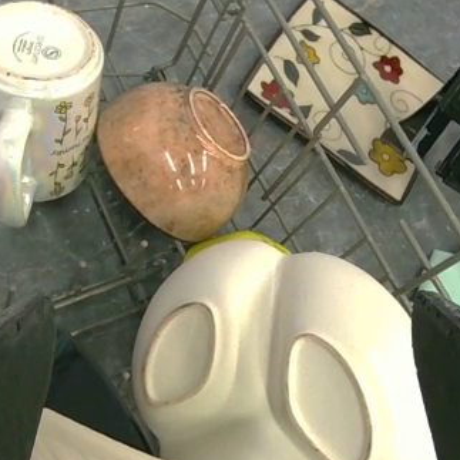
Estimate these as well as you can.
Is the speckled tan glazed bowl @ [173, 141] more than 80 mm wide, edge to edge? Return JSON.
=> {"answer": true}
